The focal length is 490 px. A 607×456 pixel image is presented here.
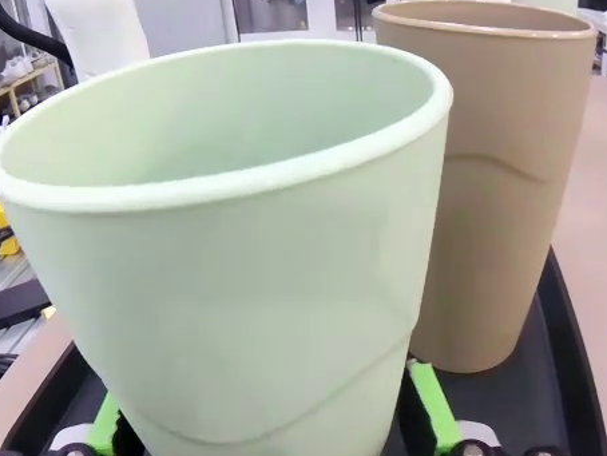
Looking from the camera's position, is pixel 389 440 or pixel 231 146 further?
pixel 389 440

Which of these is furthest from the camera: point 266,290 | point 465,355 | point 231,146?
point 465,355

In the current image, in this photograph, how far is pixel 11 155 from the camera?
7.7 cm

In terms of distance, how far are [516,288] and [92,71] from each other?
0.585 meters

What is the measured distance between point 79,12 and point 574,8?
1.915 ft

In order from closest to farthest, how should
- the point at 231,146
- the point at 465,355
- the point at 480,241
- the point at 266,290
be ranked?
the point at 266,290 < the point at 231,146 < the point at 480,241 < the point at 465,355

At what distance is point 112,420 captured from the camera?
0.105m

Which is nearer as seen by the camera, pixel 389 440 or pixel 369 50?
pixel 369 50

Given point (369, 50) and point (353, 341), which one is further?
point (369, 50)

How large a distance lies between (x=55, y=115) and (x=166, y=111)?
31 mm

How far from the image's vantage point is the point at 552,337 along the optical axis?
0.224m

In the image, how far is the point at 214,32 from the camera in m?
3.726

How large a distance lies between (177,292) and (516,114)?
12.4 centimetres

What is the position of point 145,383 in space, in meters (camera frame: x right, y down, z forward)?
(-0.026, 0.026, 0.074)

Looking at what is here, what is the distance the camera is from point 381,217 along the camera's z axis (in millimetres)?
63

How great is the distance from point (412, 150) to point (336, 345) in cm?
3.2

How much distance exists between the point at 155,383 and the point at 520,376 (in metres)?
0.195

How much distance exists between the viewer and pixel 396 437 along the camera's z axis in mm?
191

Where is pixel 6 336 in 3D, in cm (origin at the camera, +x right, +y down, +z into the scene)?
(-33.7, 12.2, 47.0)

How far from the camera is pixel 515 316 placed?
200 millimetres

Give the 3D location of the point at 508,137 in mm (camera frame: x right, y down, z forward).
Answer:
(66, -29, 145)

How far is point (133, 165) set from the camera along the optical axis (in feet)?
0.389

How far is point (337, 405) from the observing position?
8.4cm
